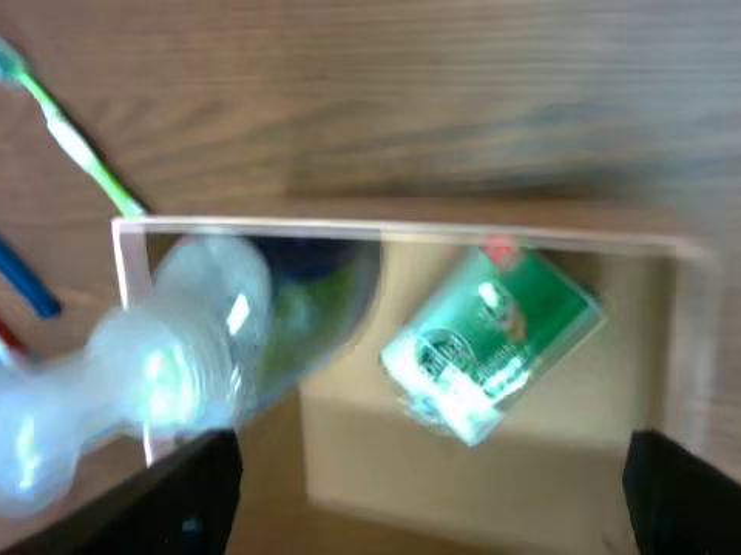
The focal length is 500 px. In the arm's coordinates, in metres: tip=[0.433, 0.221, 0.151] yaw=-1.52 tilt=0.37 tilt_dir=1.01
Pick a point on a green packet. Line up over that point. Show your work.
Green packet: at (510, 313)
Spot straight below the gripper: (516, 299)
Gap right in the picture ≈ -0.002 m
Gap up in the picture ≈ -0.006 m
Picture right, in the arm's axes = (cos(yaw), sin(yaw)) = (cos(-1.52), sin(-1.52)) = (0.051, -0.999)
Picture up, in the arm's axes = (-sin(yaw), cos(yaw)) = (0.999, 0.051)
Move = gap right × picture right + gap up × picture up = -0.002 × (0.051, -0.999) + (-0.006) × (0.999, 0.051) = (-0.006, 0.002) m
New position = tip + move = (0.433, 0.221) + (-0.006, 0.002) = (0.427, 0.223) m
Length of the move = √((-0.006)² + 0.002²) = 0.006 m
Lined up to begin with (within 0.02 m)? 0.006 < 0.02, so yes
